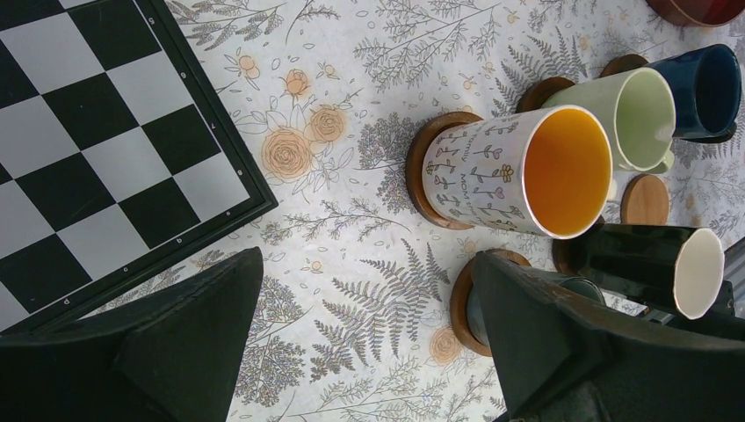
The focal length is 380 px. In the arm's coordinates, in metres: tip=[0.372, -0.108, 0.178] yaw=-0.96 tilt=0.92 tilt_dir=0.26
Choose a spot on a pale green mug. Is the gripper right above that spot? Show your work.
Pale green mug: pixel (640, 142)
Spot straight below the gripper: (285, 232)
Gap right in the picture ≈ 0.314 m
Gap up in the picture ≈ 0.083 m
Picture right, in the arm's axes = (cos(yaw), sin(yaw)) = (cos(-0.96), sin(-0.96)) = (0.574, -0.819)
Picture up, in the arm's axes = (-sin(yaw), cos(yaw)) = (0.819, 0.574)
Move = gap right × picture right + gap up × picture up = 0.314 × (0.574, -0.819) + 0.083 × (0.819, 0.574) = (0.248, -0.210) m
Target = tip + move = (0.372, -0.108) + (0.248, -0.210) = (0.620, -0.318) m
Distance to move = √(0.248² + (-0.210)²) = 0.325 m
Lined up (within 0.02 m)? 0.325 ≥ 0.02, so no
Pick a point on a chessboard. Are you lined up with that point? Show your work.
Chessboard: pixel (133, 182)
Spot straight below the gripper: (285, 232)
Gap right in the picture ≈ -0.100 m
Gap up in the picture ≈ 0.036 m
Picture right, in the arm's axes = (cos(yaw), sin(yaw)) = (cos(-0.96), sin(-0.96)) = (0.574, -0.819)
Picture up, in the arm's axes = (-sin(yaw), cos(yaw)) = (0.819, 0.574)
Move = gap right × picture right + gap up × picture up = -0.100 × (0.574, -0.819) + 0.036 × (0.819, 0.574) = (-0.028, 0.103) m
Target = tip + move = (0.372, -0.108) + (-0.028, 0.103) = (0.344, -0.005) m
Distance to move = √((-0.028)² + 0.103²) = 0.107 m
Lined up (within 0.02 m)? 0.107 ≥ 0.02, so no
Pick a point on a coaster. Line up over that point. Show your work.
Coaster: pixel (453, 119)
Spot straight below the gripper: (285, 232)
Gap right in the picture ≈ 0.148 m
Gap up in the picture ≈ 0.100 m
Picture right, in the arm's axes = (cos(yaw), sin(yaw)) = (cos(-0.96), sin(-0.96)) = (0.574, -0.819)
Picture up, in the arm's axes = (-sin(yaw), cos(yaw)) = (0.819, 0.574)
Move = gap right × picture right + gap up × picture up = 0.148 × (0.574, -0.819) + 0.100 × (0.819, 0.574) = (0.167, -0.064) m
Target = tip + move = (0.372, -0.108) + (0.167, -0.064) = (0.539, -0.172) m
Distance to move = √(0.167² + (-0.064)²) = 0.179 m
Lined up before the move (within 0.02 m)? 0.179 ≥ 0.02, so no
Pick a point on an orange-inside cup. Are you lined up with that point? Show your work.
Orange-inside cup: pixel (567, 167)
Spot straight below the gripper: (285, 232)
Gap right in the picture ≈ 0.190 m
Gap up in the picture ≈ 0.051 m
Picture right, in the arm's axes = (cos(yaw), sin(yaw)) = (cos(-0.96), sin(-0.96)) = (0.574, -0.819)
Picture up, in the arm's axes = (-sin(yaw), cos(yaw)) = (0.819, 0.574)
Move = gap right × picture right + gap up × picture up = 0.190 × (0.574, -0.819) + 0.051 × (0.819, 0.574) = (0.151, -0.126) m
Target = tip + move = (0.372, -0.108) + (0.151, -0.126) = (0.523, -0.234) m
Distance to move = √(0.151² + (-0.126)²) = 0.197 m
Lined up (within 0.02 m)? 0.197 ≥ 0.02, so no
